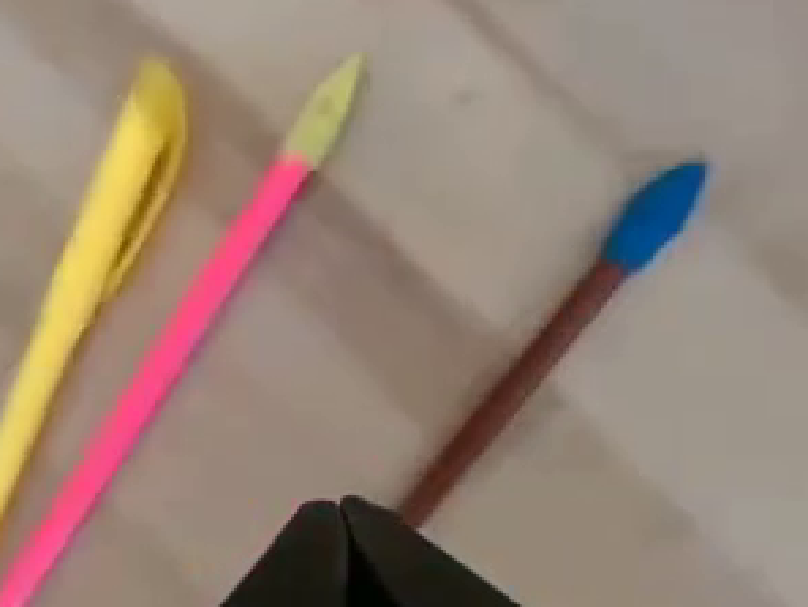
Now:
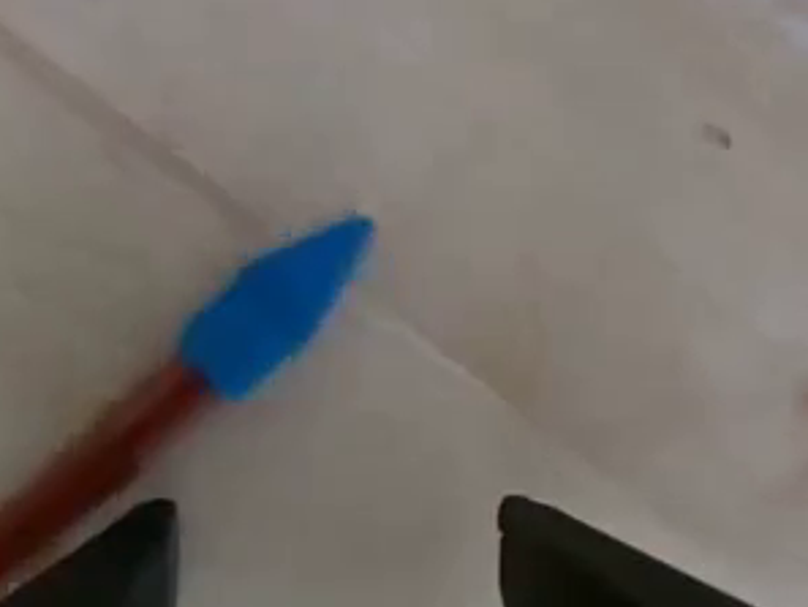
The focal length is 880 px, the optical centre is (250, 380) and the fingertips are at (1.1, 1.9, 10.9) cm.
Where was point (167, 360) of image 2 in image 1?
[595, 261]
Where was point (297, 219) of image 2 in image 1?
[670, 164]
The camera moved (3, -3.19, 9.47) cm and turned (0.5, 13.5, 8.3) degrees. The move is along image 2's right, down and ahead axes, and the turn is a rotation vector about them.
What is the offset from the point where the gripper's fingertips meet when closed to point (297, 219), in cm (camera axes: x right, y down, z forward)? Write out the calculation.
Same point in image 1: (670, 164)
Lens distortion: small
Corrected for the turn = (670, 164) rotated by (-0.5, -13.5, -8.3) degrees = (406, 148)
Shift in x = 406 - 297 = 109 px
Pixels from centre = 406 - 250 = 156 px
Depth = (focal length · move right - pixels from centre · move ahead) / shift = (880 · 3 - 156 · 9.47) / 109 = (2640 - 1477.32) / 109 = 1162.68 / 109 = 10.7 cm
Right of the camera = (x - centre x) · depth / focal length = (297 - 250) · 10.7 / 880 = 0.6 cm
Down from the camera = (y - centre y) · depth / focal length = (219 - 380) · 10.7 / 880 = -2.0 cm
Offset = (right, down, depth) - fingertips = (0.6, -2.0, 10.7) - (1.1, 1.9, 10.9) = (-0.5, -3.9, -0.2) cm
Would the fingertips close on that exact spot? no
